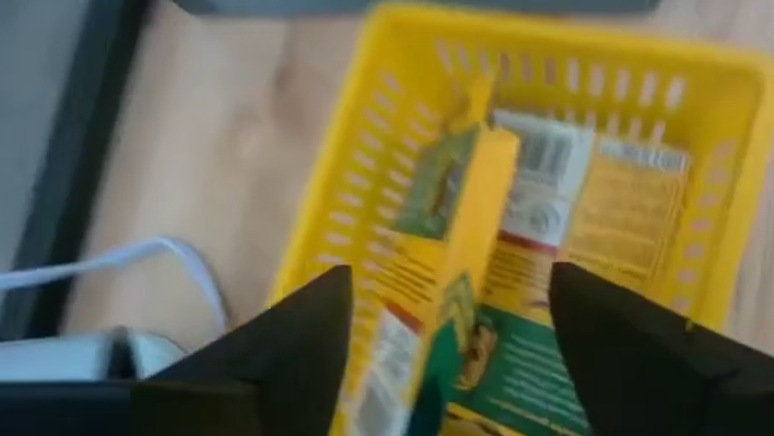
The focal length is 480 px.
Input: Quick one: lateral offset from the jaws to the yellow basket at x=717, y=125 in inches? A rough figure will do.
Output: right by 3 in
Input: Along the tool's pointing axis, how far past the tip is the yellow basket at x=717, y=125 in inches? A rough figure will do.
Output: 1 in
